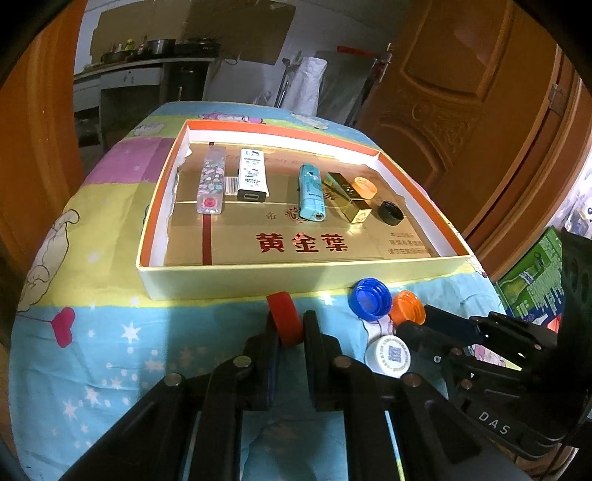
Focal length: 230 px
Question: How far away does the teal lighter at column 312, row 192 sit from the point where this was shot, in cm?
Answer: 20.1

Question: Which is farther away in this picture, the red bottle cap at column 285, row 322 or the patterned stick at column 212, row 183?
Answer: patterned stick

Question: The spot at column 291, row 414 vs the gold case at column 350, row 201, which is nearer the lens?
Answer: spot at column 291, row 414

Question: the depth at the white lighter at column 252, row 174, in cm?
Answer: 19.5

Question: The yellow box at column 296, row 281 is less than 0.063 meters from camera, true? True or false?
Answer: false

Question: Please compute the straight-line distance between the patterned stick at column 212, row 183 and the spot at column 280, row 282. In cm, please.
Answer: 9.7

